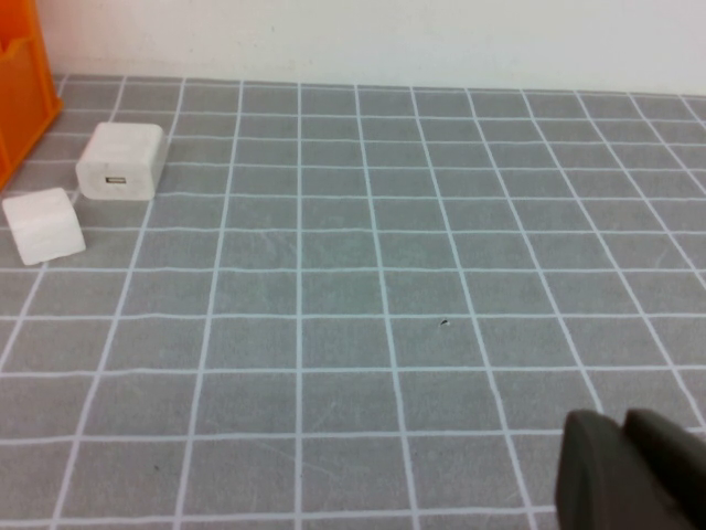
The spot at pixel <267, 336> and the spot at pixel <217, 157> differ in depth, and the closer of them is the spot at pixel <267, 336>.
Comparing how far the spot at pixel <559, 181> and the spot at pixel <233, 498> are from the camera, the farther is the spot at pixel <559, 181>.
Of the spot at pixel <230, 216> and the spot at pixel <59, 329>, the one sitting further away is the spot at pixel <230, 216>.
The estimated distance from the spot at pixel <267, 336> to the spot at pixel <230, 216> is 10.6 cm.
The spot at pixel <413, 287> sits 38.0 cm from the camera.
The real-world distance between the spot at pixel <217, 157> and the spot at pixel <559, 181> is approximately 24.1 cm.
